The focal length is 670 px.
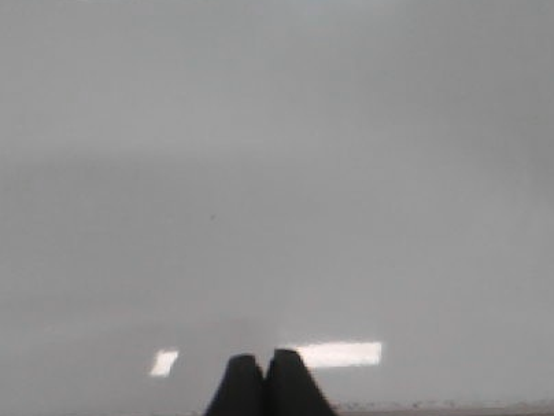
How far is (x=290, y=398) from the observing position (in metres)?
0.095

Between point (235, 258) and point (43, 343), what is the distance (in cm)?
6.6

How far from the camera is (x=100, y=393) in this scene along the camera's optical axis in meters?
0.210

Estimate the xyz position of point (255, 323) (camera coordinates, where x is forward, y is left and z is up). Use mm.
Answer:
(214, 7, -37)

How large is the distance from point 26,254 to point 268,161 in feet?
0.272

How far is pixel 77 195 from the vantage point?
0.216m

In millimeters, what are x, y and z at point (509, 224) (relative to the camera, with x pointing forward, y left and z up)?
(223, -76, -5)

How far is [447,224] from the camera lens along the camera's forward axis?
221 mm

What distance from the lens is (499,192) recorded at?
224mm

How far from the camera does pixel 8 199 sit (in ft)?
0.706

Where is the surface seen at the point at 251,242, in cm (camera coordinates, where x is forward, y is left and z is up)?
(21.7, 0.8, -1.1)

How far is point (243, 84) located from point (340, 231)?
0.058 m

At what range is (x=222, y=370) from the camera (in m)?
0.211

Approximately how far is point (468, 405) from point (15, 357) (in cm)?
14.4

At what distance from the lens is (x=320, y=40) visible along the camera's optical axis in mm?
226

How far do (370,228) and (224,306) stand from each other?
5.4cm

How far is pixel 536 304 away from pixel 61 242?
155 millimetres

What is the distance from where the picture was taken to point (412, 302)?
21.8cm
